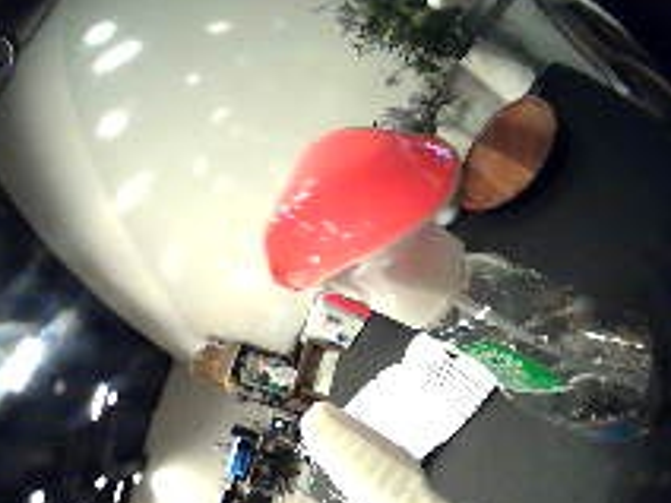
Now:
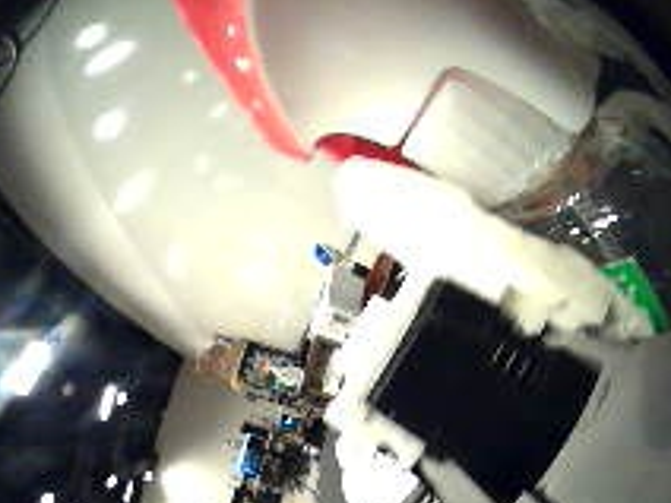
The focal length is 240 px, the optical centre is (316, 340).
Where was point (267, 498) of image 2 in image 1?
[257, 500]
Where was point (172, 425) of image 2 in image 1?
[162, 426]
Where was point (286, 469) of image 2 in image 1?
[277, 471]
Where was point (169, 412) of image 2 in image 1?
[159, 413]
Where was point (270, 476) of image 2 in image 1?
[261, 478]
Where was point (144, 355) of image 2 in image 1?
[135, 355]
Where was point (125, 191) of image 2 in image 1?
[129, 192]
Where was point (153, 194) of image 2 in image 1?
[157, 196]
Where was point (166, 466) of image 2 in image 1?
[155, 467]
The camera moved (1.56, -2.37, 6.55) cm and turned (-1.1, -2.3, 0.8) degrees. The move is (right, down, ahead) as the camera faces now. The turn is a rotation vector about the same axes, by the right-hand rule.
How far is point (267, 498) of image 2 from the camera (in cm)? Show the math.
Same point in image 1: (257, 500)
Lens distortion: too large to triangulate
Depth ≈ 499.8 cm
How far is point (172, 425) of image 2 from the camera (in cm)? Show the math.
Same point in image 1: (162, 426)
Lens distortion: too large to triangulate
Depth ≈ 561.2 cm
